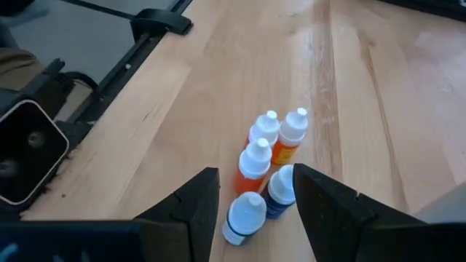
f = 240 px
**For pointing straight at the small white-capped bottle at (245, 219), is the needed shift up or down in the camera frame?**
Per the wrist feed, pointing the jaws at the small white-capped bottle at (245, 219) needs a move down.

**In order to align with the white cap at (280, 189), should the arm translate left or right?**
Aligning the TCP with the white cap at (280, 189) requires a shift to the right.

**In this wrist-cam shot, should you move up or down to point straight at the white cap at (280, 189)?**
As shown by the wrist cam, the gripper reaches the white cap at (280, 189) in aim by moving down.

